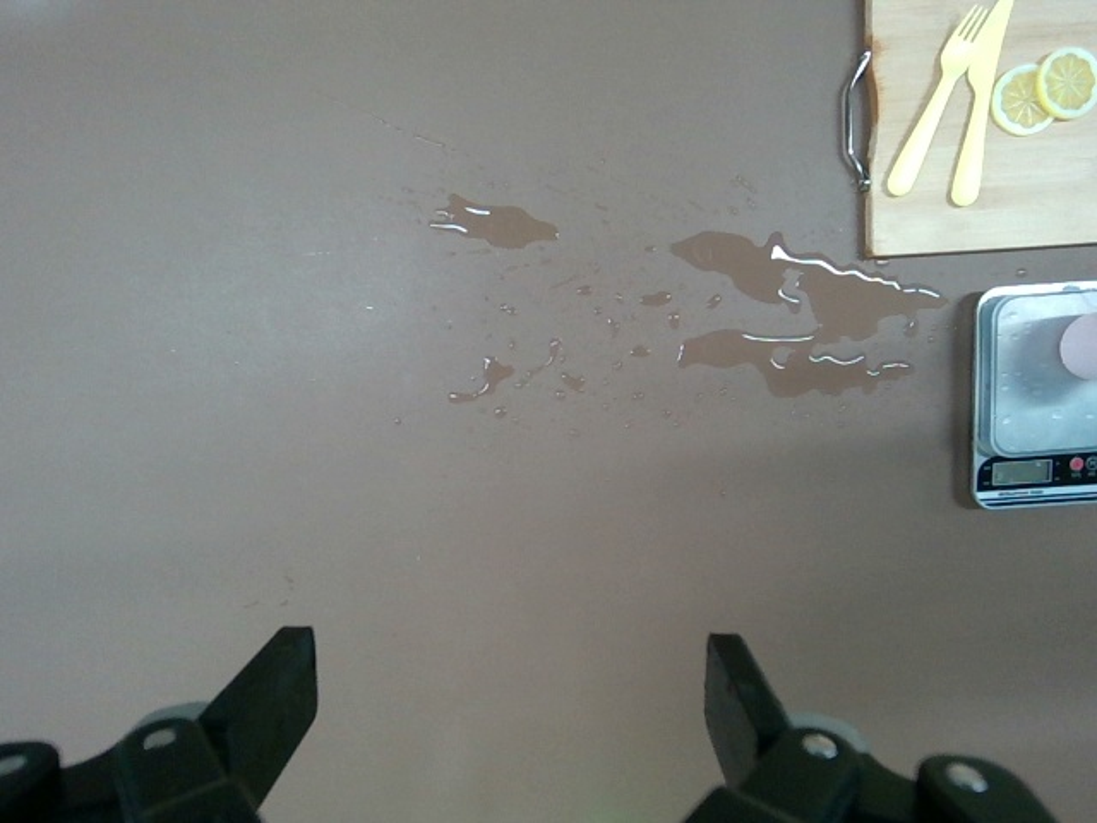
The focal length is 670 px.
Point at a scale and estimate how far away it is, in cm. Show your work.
Pixel: (1034, 432)
Opposite edges: (1034, 285), (1034, 504)
Size in the image = 504 - 285 = 219 px
True size ≈ 20.0 cm
Depth = focal length × true size / size in the image = 670 × 20.0 / 219 = 61.2 cm
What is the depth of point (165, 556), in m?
0.638
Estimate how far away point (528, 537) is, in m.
0.637
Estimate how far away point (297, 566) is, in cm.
64.0
